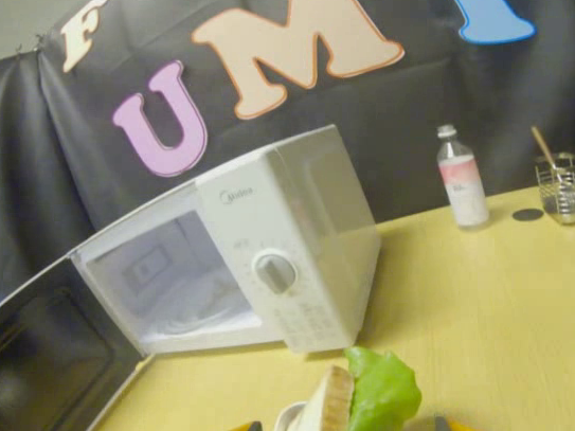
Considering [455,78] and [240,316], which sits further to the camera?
[455,78]

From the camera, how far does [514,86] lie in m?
0.485

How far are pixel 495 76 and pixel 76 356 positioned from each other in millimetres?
880

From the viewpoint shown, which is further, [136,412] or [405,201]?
[405,201]

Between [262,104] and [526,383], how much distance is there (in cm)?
67.8

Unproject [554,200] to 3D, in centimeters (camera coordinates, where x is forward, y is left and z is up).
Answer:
(39.4, -39.0, 5.1)

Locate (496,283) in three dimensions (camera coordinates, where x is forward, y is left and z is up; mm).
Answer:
(336, -245, -81)

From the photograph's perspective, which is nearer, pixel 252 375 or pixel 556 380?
pixel 556 380

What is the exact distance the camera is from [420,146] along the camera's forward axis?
0.595 meters

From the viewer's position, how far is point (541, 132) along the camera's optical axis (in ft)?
1.619

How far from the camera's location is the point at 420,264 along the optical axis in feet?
1.501

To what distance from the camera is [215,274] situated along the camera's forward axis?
23.02 inches

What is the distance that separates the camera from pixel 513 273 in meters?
0.337

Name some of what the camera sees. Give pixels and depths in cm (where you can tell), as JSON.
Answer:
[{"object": "white microwave", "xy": [289, 238], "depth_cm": 31.0}, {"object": "clear bottle", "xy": [461, 177]}, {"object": "wire basket", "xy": [567, 187]}]

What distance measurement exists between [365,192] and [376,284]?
26.8 cm

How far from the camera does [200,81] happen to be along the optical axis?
69.6cm

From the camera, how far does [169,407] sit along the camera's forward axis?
13.88 inches

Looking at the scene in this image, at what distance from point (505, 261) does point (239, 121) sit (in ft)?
1.919
